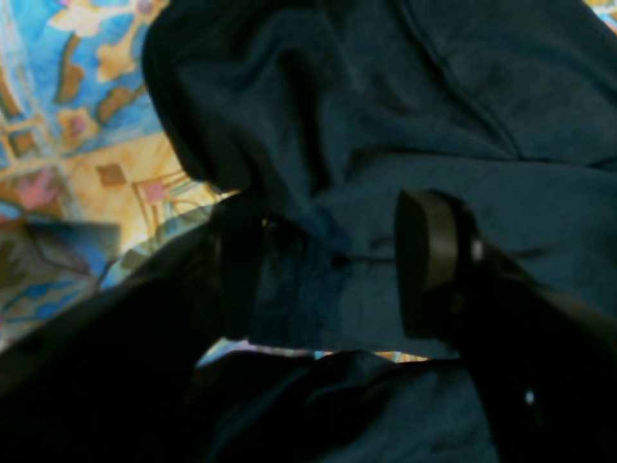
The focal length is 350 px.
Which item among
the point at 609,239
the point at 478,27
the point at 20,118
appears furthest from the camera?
the point at 609,239

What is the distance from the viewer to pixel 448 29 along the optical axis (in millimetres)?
156

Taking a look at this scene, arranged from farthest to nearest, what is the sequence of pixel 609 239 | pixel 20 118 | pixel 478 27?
pixel 609 239 > pixel 478 27 > pixel 20 118

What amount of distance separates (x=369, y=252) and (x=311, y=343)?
0.164 feet

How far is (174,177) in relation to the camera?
141 millimetres

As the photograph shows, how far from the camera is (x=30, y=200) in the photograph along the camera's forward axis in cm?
12.8

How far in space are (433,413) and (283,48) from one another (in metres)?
0.176

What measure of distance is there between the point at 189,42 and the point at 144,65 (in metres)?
0.019

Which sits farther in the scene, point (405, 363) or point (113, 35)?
point (405, 363)

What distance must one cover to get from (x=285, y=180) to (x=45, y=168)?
82 millimetres

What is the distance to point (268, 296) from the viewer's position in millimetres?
148

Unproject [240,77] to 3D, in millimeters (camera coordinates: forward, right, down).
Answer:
(134, -25, -58)

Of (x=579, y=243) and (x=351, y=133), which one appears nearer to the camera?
(x=351, y=133)

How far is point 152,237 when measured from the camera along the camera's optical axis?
0.457ft

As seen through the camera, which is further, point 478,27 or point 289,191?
point 478,27

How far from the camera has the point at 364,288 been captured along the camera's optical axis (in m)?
0.150

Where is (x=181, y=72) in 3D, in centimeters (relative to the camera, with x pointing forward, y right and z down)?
(13.4, -4.6, -5.9)

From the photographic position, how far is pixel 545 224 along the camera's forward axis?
0.177 meters

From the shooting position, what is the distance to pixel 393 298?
154mm

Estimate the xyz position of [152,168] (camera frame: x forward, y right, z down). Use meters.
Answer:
(0.138, -0.058, -0.024)

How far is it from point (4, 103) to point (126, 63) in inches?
1.59

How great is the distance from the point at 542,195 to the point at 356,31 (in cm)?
12.6

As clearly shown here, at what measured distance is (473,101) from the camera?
15.6 centimetres
